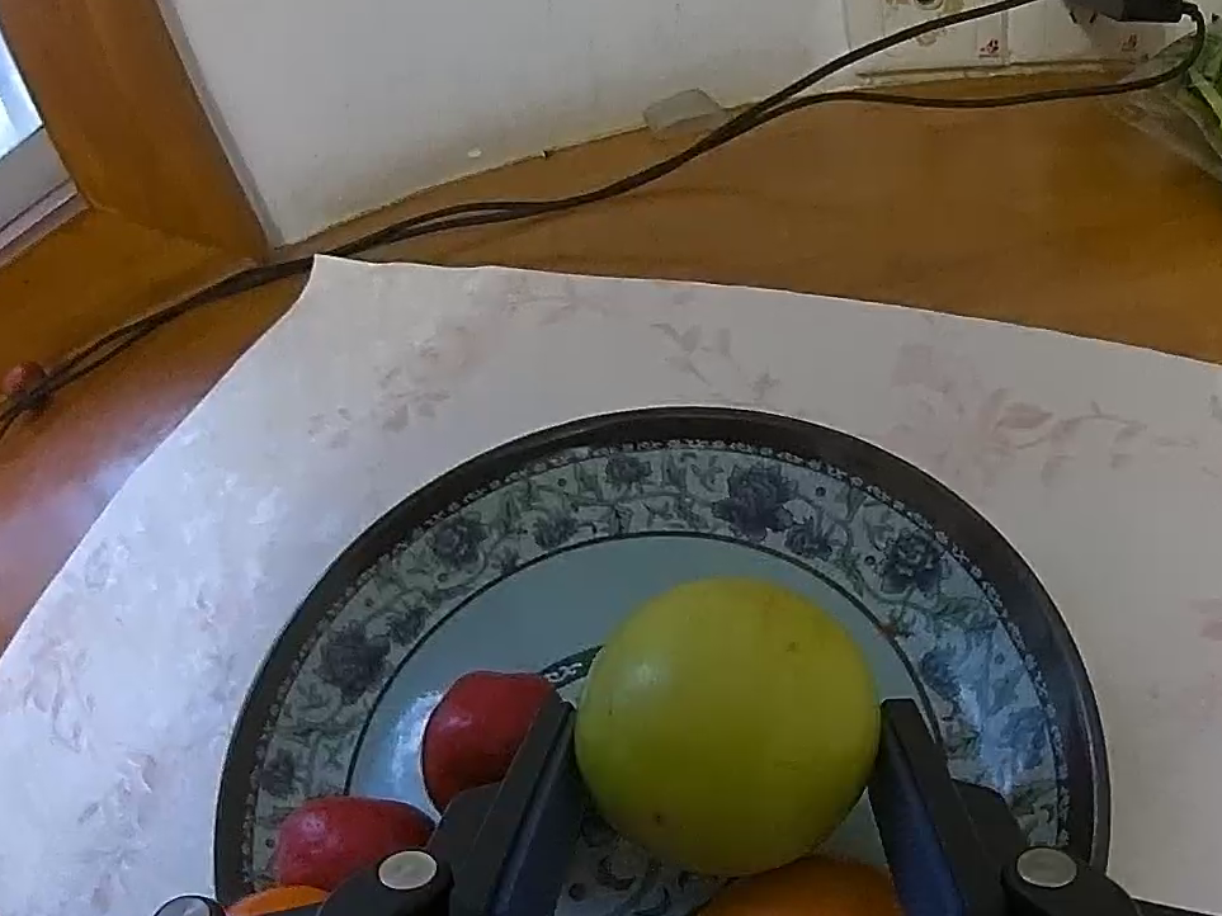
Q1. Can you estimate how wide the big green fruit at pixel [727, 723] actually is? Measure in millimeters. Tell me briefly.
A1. Something like 41 mm.

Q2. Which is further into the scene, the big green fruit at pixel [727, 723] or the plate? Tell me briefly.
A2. The plate is farther.

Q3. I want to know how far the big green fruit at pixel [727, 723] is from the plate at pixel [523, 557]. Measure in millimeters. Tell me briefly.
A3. Estimated: 100 mm.

